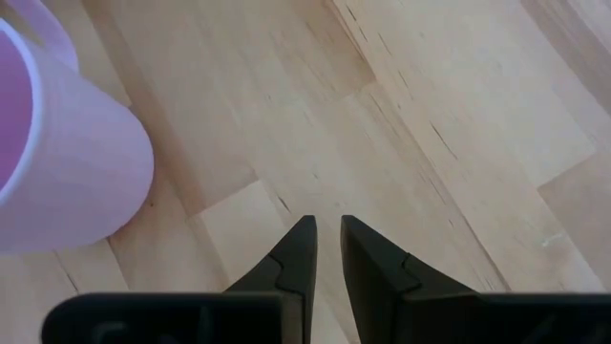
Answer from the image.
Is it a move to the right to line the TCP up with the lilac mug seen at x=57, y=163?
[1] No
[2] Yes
1
